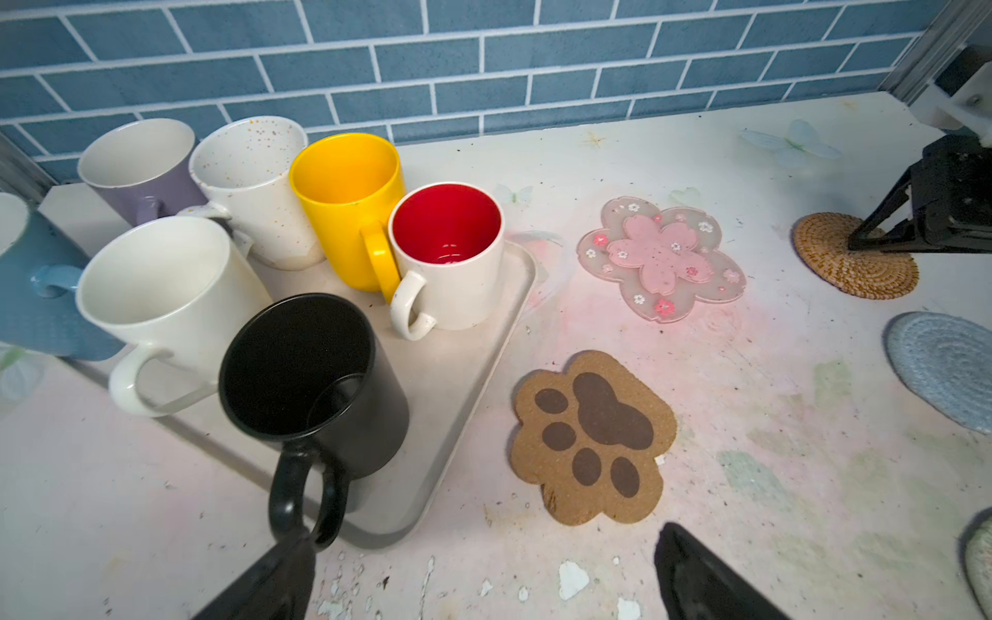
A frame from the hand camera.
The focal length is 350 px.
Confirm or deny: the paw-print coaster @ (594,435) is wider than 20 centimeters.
No
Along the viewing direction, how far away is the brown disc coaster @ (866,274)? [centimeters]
Approximately 32.9 centimeters
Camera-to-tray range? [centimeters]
Approximately 28.7 centimeters
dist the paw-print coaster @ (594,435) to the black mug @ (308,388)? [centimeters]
Approximately 21.3 centimeters
